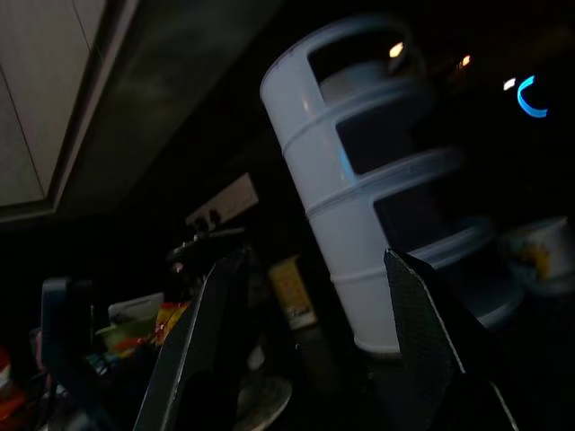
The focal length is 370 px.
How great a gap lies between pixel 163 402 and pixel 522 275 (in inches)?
19.97

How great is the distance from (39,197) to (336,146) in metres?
1.105

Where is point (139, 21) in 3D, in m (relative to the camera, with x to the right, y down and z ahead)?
(-0.203, -0.253, 0.498)

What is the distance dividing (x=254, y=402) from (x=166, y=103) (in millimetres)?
578

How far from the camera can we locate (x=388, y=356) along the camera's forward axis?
0.448m

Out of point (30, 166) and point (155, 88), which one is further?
point (30, 166)

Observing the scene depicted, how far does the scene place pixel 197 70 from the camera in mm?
660

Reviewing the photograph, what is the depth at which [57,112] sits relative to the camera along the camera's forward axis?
82.3cm

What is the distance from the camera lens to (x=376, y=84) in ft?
1.421

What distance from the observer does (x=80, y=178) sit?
3.268ft

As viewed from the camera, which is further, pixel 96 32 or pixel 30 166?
pixel 30 166

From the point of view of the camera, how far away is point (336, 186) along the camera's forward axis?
0.454 metres

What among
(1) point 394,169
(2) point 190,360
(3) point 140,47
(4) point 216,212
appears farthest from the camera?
(4) point 216,212

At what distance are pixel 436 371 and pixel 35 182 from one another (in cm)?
136.7

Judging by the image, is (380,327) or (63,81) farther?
(63,81)

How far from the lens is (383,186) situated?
1.402ft

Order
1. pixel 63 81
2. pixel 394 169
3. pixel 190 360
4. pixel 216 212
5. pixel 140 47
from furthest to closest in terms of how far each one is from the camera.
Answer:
pixel 216 212 > pixel 63 81 > pixel 140 47 > pixel 394 169 > pixel 190 360

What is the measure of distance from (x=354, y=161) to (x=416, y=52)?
0.159 metres

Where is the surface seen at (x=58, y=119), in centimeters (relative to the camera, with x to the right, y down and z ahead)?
(-52.4, -20.0, 83.2)

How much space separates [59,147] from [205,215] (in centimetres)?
40.2

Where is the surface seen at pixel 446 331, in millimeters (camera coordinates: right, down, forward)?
(31, 25, 72)

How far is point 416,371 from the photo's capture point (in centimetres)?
8.1

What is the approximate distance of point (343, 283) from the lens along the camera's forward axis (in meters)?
0.475
